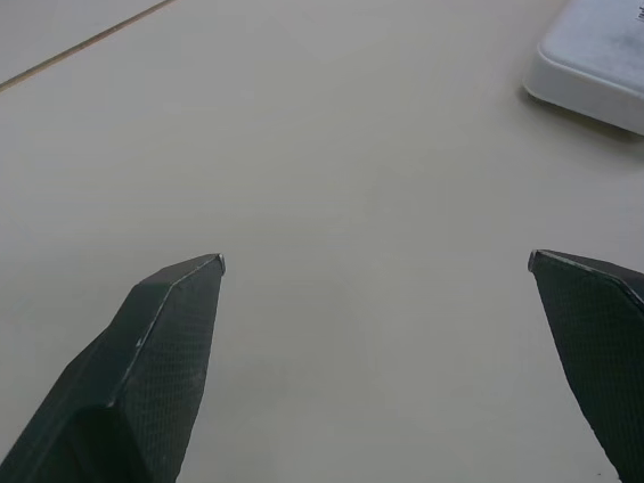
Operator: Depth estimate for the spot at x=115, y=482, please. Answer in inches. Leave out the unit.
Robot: 2.4
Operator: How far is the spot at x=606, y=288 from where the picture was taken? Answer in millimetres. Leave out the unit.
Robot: 73
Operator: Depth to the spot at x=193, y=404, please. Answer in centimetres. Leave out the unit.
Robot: 7.9
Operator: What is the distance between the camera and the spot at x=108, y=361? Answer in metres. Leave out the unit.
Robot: 0.061
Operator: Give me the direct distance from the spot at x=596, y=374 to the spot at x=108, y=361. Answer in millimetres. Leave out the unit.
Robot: 78
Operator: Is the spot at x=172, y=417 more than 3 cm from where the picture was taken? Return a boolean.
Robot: True
